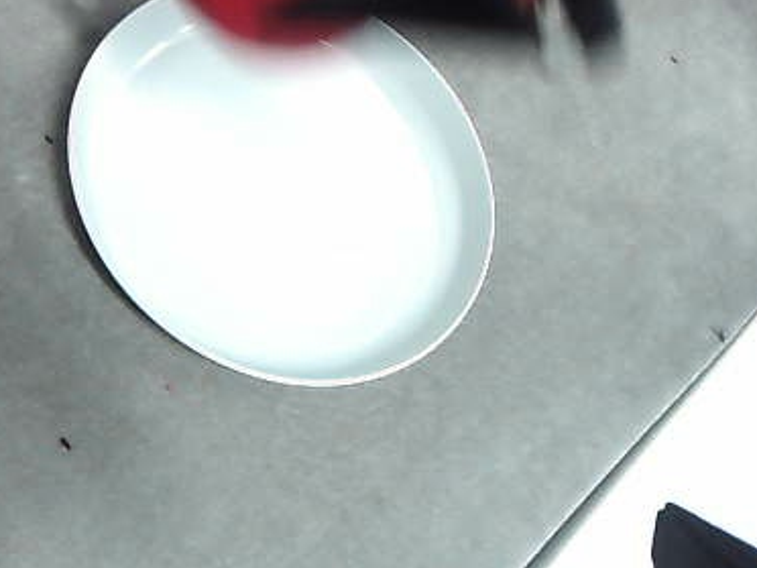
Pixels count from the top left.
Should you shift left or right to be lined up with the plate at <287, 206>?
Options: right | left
left

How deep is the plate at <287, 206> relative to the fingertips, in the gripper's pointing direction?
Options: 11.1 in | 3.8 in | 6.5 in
11.1 in

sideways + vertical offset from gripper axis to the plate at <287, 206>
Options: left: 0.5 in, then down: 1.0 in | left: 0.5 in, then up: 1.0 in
left: 0.5 in, then down: 1.0 in

